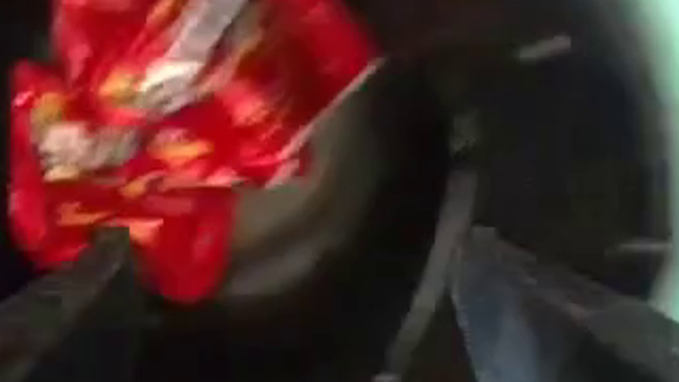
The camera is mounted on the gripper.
Input: Work out how far the spot at pixel (582,217) is from the camera's viewpoint.
[A] 6.9 cm [B] 9.8 cm [C] 4.8 cm [D] 13.9 cm
Output: D
Input: If you measured from the camera, would the spot at pixel (495,266) or the spot at pixel (102,204) be closer?
[A] the spot at pixel (102,204) [B] the spot at pixel (495,266)
Output: B
Input: Compute the norm of the vector from the spot at pixel (444,344) to the spot at pixel (143,230).
[A] 8.5 cm [B] 5.1 cm
Output: A
Input: Compute the depth of the spot at pixel (51,342) in camera coordinates.
[A] 10.6 cm [B] 6.6 cm
Output: B
